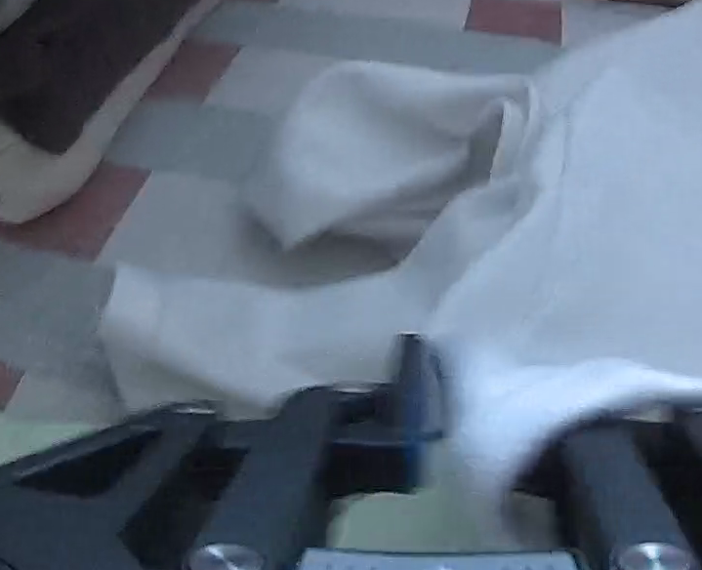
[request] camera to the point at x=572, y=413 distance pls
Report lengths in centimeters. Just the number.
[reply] 10.0
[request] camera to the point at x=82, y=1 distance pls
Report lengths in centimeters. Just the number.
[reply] 28.8
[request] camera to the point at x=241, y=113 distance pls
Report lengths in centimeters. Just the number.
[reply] 41.5
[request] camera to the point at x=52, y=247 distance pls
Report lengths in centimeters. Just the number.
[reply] 32.9
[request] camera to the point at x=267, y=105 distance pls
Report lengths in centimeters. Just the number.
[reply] 42.1
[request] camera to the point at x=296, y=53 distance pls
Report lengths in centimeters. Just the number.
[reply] 46.9
